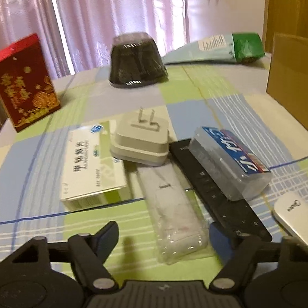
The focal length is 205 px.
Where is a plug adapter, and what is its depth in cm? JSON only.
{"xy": [141, 140], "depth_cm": 20.7}
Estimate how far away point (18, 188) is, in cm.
23.1
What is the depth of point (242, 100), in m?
0.328
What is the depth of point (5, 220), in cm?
19.8
